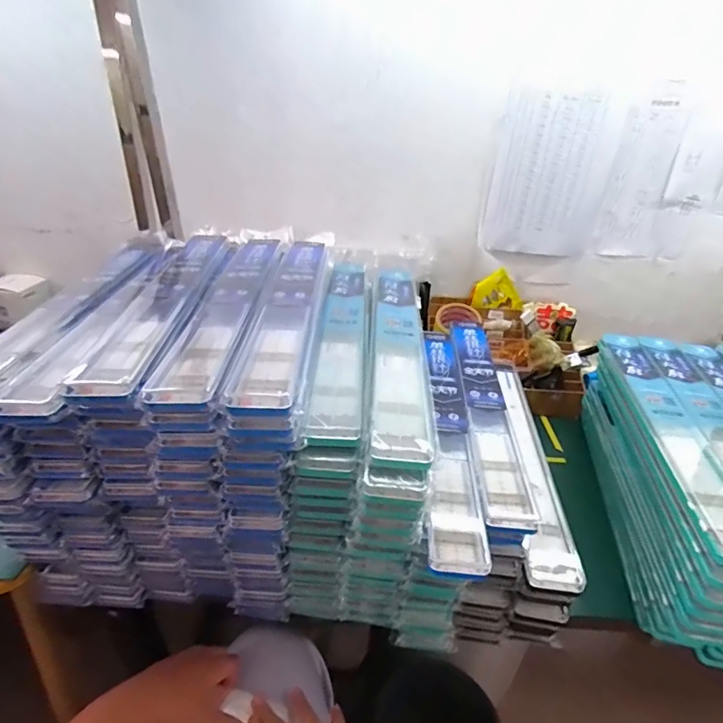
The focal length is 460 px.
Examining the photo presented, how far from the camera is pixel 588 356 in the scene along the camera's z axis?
881 millimetres

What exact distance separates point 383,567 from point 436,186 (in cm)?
69.8

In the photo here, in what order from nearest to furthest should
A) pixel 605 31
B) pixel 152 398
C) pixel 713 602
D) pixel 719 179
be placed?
pixel 152 398, pixel 713 602, pixel 605 31, pixel 719 179

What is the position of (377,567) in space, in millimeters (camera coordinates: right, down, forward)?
(16, 204, 443)

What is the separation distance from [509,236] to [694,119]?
0.343 m

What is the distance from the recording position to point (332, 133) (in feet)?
2.928

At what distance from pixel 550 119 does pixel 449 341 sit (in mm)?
425

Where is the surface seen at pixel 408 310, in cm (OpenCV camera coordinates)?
(6.6, -6.9, 64.0)

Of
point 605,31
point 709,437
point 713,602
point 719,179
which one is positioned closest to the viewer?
point 713,602

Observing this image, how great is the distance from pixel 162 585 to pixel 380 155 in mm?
774

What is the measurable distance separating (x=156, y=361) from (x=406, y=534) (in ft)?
0.917

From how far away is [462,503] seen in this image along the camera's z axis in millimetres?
465

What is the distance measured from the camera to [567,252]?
36.22 inches

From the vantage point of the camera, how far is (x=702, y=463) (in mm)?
516

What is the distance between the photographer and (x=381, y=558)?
439 millimetres

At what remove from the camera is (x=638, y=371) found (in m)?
0.673

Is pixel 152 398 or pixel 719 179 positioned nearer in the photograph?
pixel 152 398

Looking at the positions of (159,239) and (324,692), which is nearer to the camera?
(324,692)

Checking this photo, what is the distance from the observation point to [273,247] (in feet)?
2.388

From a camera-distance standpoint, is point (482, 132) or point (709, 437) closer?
point (709, 437)

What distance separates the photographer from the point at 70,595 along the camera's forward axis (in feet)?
1.731

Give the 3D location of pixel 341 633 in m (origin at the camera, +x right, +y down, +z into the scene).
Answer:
(-0.040, 0.547, 0.896)

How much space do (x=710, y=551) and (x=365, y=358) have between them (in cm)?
39.0
